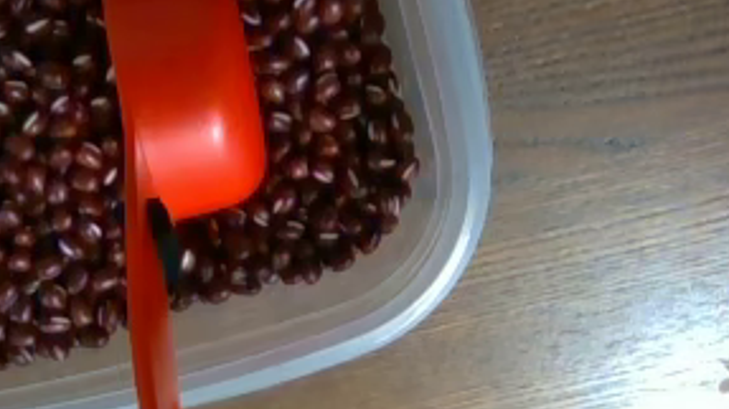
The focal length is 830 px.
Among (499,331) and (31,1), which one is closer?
(31,1)

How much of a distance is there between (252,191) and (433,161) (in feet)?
0.14

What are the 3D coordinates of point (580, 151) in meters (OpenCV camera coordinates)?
(0.061, -0.015, 0.246)

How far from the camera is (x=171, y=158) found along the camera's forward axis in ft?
0.55

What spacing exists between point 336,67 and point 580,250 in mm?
107

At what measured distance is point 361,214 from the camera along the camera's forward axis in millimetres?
197

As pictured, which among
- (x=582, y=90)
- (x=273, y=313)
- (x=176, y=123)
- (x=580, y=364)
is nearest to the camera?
(x=176, y=123)

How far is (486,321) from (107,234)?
12.3 centimetres

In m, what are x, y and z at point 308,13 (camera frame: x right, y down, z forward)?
(-0.013, -0.041, 0.183)

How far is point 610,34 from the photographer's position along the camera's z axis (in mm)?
238

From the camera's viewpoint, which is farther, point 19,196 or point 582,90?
point 582,90

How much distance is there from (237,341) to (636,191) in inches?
5.16

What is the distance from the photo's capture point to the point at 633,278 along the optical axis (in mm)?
258

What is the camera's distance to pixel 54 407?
17.8 centimetres

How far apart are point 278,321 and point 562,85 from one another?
0.358ft

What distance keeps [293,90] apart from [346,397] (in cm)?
11.6

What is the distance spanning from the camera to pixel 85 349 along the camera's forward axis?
0.19 meters

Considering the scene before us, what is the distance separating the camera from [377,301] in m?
0.18

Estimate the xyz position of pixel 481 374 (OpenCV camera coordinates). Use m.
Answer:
(0.036, 0.054, 0.264)

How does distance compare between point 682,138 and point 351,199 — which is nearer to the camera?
point 351,199

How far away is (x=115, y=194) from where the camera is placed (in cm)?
19.0

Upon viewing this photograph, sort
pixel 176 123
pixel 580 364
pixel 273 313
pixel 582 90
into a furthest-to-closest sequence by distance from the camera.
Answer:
pixel 580 364 → pixel 582 90 → pixel 273 313 → pixel 176 123

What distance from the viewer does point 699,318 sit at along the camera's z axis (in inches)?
10.38
